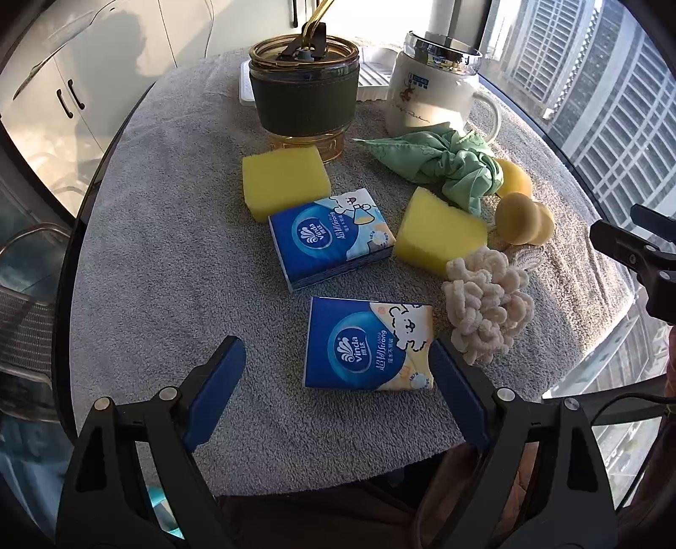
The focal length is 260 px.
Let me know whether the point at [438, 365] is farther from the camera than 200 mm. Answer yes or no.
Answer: no
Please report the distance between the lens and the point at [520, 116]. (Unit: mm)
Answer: About 333 mm from the camera.
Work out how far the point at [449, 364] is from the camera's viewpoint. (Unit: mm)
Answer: Maybe 88 mm.
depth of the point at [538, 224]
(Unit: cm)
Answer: Approximately 14.8 cm.
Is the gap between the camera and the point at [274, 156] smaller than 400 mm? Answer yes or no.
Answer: yes
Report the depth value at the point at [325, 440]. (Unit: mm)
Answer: 136 mm from the camera.
